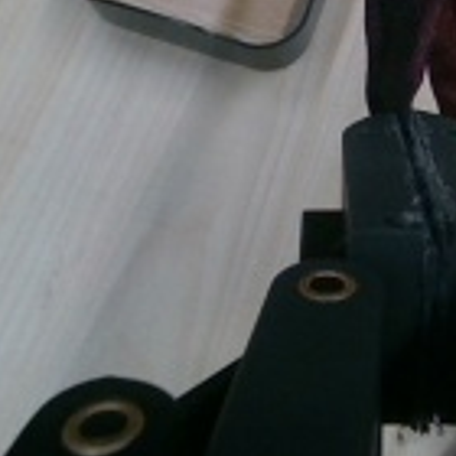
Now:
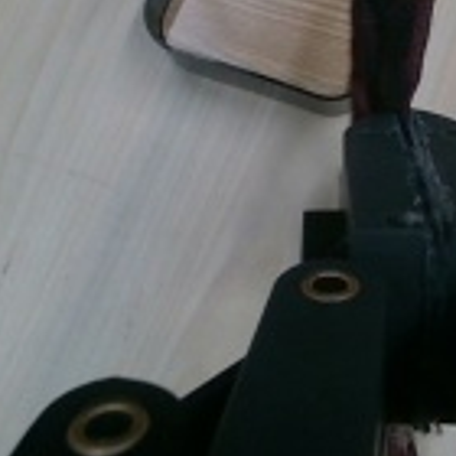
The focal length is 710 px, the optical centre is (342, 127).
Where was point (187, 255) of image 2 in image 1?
[110, 218]
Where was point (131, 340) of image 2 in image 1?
[49, 309]
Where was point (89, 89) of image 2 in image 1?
[10, 45]
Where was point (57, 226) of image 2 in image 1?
out of view
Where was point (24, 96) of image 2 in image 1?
out of view
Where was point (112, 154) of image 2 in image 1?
[32, 113]
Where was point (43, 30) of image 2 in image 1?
out of view
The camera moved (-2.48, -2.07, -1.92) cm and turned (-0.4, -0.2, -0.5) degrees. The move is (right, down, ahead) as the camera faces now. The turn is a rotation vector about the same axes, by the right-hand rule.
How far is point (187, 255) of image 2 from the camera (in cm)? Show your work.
Match in image 1: (110, 218)
Lens distortion: small
Corrected for the turn = (110, 218) rotated by (0.4, 0.2, 0.5) degrees = (112, 211)
Disparity in x = 112 - 187 = -75 px
Pixels from centre = 112 - 342 = -230 px
Depth = (focal length · move right - pixels from centre · move ahead) / disparity = (710 · (-2.48) - (-230) · (-1.92)) / (-75) = (-1760.8 - 441.6) / (-75) = -2202.4 / (-75) = 29.4 cm
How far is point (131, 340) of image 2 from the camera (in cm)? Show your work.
Match in image 1: (49, 309)
Lens distortion: small
Corrected for the turn = (49, 309) rotated by (0.4, 0.2, 0.5) degrees = (51, 301)
Disparity in x = 51 - 131 = -80 px
Pixels from centre = 51 - 342 = -291 px
Depth = (focal length · move right - pixels from centre · move ahead) / disparity = (710 · (-2.48) - (-291) · (-1.92)) / (-80) = (-1760.8 - 558.72) / (-80) = -2319.52 / (-80) = 29.0 cm
